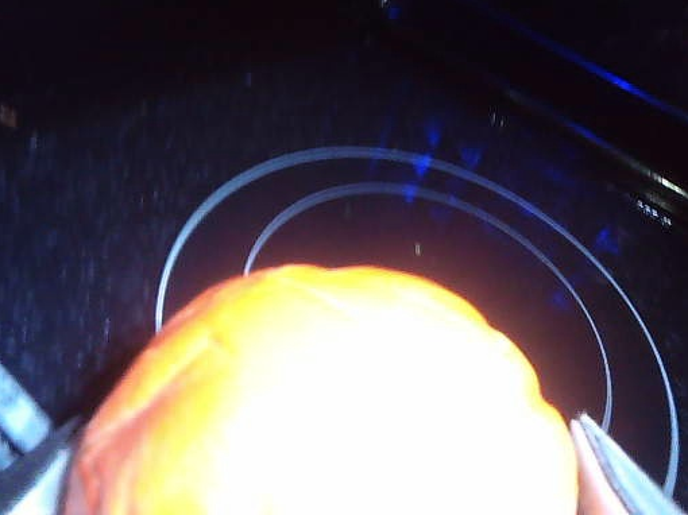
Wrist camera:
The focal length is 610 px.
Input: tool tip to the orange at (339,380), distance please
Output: 24 millimeters
